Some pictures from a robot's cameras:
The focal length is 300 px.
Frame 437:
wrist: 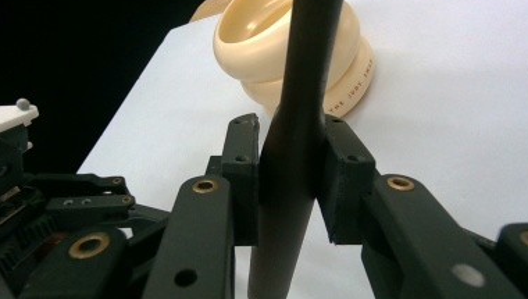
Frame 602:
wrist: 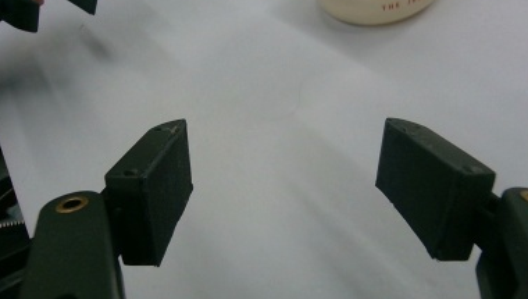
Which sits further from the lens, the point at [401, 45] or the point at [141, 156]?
The point at [401, 45].
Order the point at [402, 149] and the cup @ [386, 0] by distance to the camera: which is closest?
The point at [402, 149].
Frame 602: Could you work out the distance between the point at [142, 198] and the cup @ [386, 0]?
213 mm.
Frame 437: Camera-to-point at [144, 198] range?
355 mm.
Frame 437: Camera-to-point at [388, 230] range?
66 mm.
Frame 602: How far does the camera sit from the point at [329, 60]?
230 mm.
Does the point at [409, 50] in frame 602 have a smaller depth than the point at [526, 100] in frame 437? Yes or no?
No.
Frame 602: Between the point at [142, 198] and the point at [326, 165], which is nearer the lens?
The point at [142, 198].
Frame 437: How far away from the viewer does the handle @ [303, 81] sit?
79 mm.
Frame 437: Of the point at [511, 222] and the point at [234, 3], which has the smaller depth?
The point at [511, 222].
